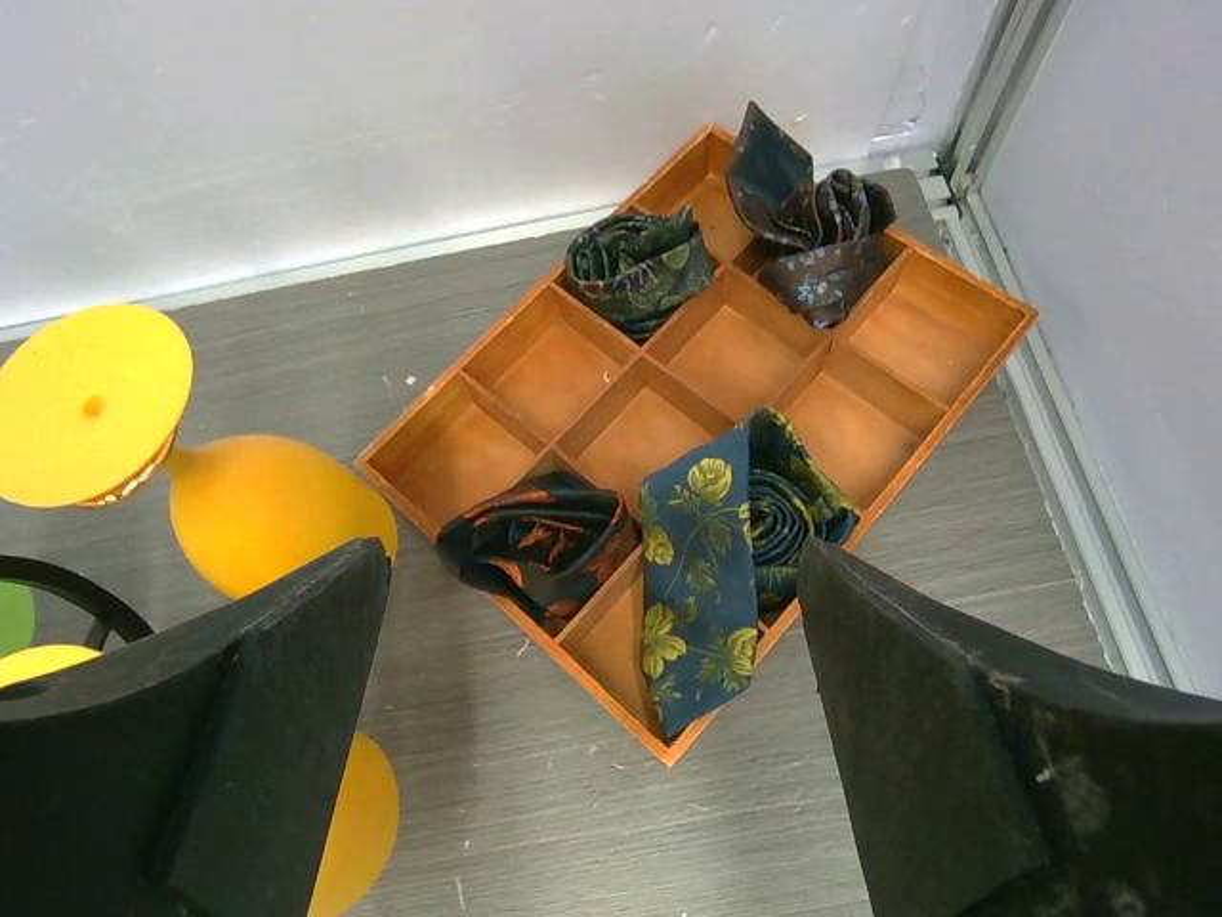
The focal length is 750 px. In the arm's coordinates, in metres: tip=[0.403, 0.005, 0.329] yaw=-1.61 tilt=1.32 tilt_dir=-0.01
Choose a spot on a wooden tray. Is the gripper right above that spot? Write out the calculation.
Wooden tray: pixel (554, 390)
Going straight down, the gripper lands at: (656, 723)
Gap right in the picture ≈ -0.064 m
Gap up in the picture ≈ 0.222 m
Picture right, in the arm's axes = (cos(yaw), sin(yaw)) = (cos(-1.61), sin(-1.61)) = (-0.039, -0.999)
Picture up, in the arm's axes = (-sin(yaw), cos(yaw)) = (0.999, -0.039)
Move = gap right × picture right + gap up × picture up = -0.064 × (-0.039, -0.999) + 0.222 × (0.999, -0.039) = (0.224, 0.055) m
Goal = tip + move = (0.403, 0.005) + (0.224, 0.055) = (0.627, 0.060) m
Length of the move = √(0.224² + 0.055²) = 0.231 m
Lined up (within 0.02 m)? 0.231 ≥ 0.02, so no
